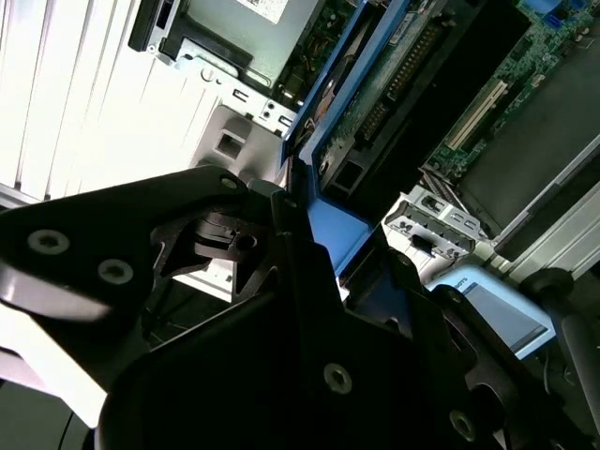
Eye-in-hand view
Work out how far pixel (379, 47) is from the camera's viewpoint.
138 millimeters.
What is the distance between pixel (379, 47) and pixel (429, 89), measured point to point?
34 millimeters.
For the log: distance between pixel (52, 374) and pixel (265, 227)?
63 millimeters.
checking depth order, pixel (429, 89) or pixel (52, 374) nearer the camera?
Pixel (52, 374).
depth from camera for pixel (257, 302)
84 millimeters.
